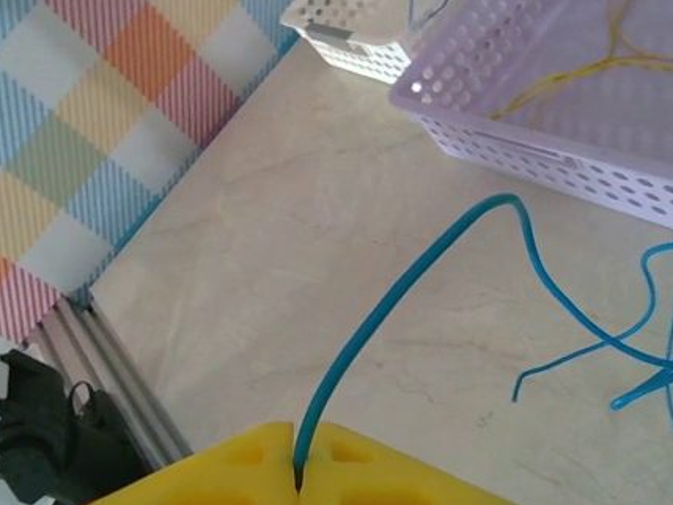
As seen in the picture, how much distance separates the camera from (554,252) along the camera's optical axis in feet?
1.391

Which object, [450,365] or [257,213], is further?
[257,213]

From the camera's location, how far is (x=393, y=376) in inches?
17.36

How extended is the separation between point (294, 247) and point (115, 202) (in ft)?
1.069

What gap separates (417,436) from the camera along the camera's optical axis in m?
0.408

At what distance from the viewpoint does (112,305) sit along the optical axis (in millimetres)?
697

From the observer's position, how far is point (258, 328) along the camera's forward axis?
1.784 feet

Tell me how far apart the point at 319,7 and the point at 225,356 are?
39.7cm

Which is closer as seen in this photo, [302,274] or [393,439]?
[393,439]

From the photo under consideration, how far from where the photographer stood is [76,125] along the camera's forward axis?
714 mm

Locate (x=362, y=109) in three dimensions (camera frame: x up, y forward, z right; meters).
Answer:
(0.147, 0.631, 0.026)

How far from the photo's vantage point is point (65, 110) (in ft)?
2.299

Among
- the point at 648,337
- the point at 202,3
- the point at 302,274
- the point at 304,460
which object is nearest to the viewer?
the point at 304,460

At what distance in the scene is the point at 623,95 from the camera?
45.8cm

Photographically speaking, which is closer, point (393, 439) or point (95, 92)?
point (393, 439)

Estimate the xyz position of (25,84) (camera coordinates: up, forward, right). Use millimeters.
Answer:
(190, 664, -351)

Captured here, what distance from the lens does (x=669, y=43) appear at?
461 millimetres

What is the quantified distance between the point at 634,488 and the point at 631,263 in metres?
0.133

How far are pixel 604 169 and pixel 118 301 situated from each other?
1.749 feet

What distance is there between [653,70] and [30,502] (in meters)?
0.566

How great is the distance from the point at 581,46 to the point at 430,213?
182 mm

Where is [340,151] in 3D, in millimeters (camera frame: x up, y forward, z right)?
(100, 614, 3)

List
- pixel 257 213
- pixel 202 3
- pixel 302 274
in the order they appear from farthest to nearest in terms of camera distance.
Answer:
pixel 202 3 > pixel 257 213 > pixel 302 274
